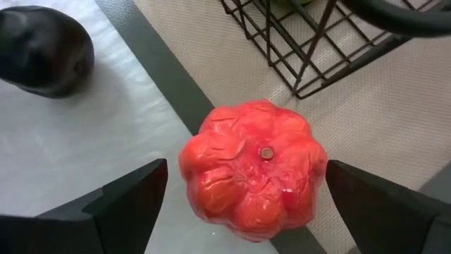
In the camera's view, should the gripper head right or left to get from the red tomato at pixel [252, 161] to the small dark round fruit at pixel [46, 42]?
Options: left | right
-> left
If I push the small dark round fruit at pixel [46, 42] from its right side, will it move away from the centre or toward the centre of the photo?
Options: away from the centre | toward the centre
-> away from the centre
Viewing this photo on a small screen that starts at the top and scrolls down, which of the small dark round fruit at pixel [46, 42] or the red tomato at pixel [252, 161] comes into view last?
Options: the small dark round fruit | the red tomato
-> the red tomato
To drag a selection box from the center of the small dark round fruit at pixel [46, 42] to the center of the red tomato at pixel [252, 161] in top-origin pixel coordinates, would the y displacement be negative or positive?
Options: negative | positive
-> positive
